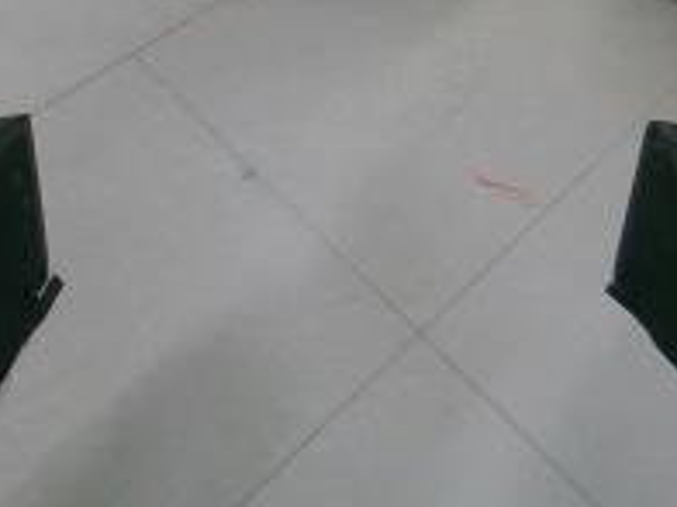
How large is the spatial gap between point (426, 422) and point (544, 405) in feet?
0.079

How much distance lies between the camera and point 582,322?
0.160 metres

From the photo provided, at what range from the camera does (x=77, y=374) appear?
0.136 meters

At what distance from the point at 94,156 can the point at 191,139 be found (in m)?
0.021

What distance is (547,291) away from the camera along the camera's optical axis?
0.531 feet

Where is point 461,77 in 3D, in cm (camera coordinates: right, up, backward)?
(3.0, 4.3, -18.6)

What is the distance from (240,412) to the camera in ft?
0.455

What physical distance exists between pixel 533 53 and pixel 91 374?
5.24 inches

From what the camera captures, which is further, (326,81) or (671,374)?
(326,81)

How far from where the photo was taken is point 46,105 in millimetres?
162

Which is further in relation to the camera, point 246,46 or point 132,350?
point 246,46

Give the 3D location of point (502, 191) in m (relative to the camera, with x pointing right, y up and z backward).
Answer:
(0.037, 0.014, -0.172)

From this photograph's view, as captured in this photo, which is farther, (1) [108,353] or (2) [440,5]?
(2) [440,5]

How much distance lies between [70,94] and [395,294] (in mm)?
85

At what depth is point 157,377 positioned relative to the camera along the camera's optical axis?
0.139 metres

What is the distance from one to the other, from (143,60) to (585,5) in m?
0.118

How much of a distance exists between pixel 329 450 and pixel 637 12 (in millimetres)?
147

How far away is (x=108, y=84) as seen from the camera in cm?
16.8

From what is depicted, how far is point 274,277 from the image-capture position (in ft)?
0.500

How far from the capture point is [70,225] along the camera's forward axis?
150mm

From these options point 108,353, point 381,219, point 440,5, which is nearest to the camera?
point 108,353

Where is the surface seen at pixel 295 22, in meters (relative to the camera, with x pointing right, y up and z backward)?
(-0.011, 0.058, -0.185)

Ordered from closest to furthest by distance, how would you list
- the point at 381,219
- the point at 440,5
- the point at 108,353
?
1. the point at 108,353
2. the point at 381,219
3. the point at 440,5
